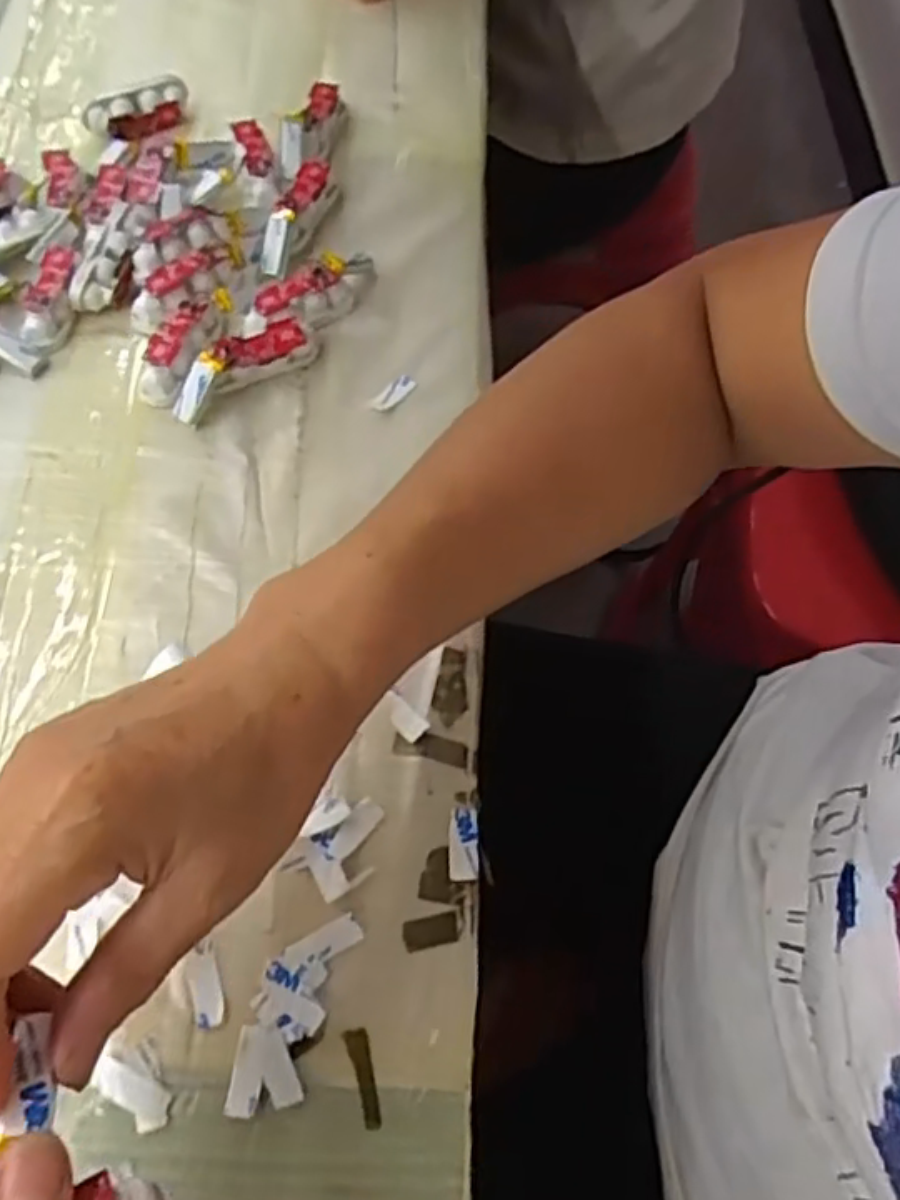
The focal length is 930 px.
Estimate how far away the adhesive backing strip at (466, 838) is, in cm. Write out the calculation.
Opposite edges: (462, 803), (464, 882)
Physical span ≈ 3.0 cm
Apparent span = sqrt((464 - 462)^2 + (882 - 803)^2) = 79 px
Depth = focal length * physical span / apparent span = 930 * 3.0 / 79 = 35.3 cm
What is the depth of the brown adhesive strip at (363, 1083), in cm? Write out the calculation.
Opposite edges: (353, 1028), (379, 1129)
Physical span ≈ 3.4 cm
Apparent span = sqrt((379 - 353)^2 + (1129 - 1028)^2) = 104 px
Depth = focal length * physical span / apparent span = 930 * 3.4 / 104 = 30.4 cm
